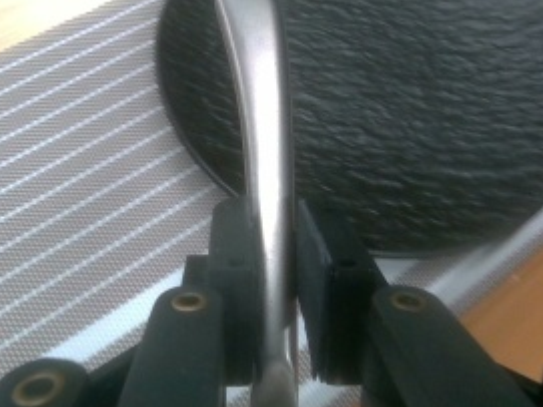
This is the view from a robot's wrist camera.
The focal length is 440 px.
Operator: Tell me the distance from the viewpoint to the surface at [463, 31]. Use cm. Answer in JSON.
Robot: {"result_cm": 24}
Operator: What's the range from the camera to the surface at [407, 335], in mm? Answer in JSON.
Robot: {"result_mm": 64}
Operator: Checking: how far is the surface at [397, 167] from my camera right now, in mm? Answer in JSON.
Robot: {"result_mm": 206}
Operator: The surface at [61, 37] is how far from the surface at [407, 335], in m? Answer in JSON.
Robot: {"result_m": 0.23}
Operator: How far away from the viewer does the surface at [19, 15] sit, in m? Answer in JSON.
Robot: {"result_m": 0.23}
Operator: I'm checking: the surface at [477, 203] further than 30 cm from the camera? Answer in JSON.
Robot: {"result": false}
